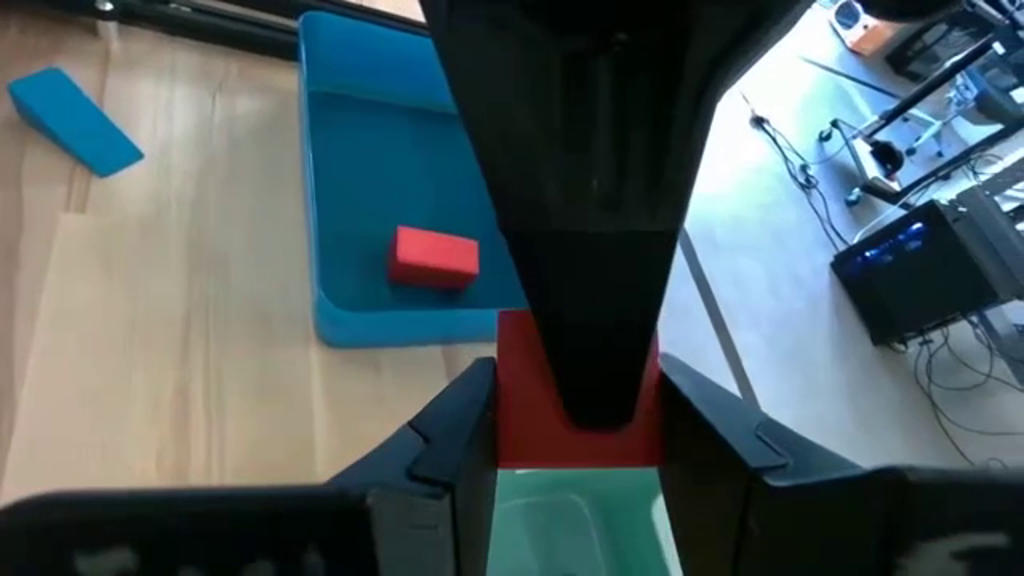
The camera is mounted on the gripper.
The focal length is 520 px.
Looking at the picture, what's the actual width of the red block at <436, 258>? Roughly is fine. 0.04 meters
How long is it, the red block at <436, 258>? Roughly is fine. 0.06 meters
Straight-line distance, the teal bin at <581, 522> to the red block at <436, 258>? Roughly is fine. 0.21 meters
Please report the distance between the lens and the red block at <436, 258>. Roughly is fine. 0.37 meters
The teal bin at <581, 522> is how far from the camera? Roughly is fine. 0.35 meters
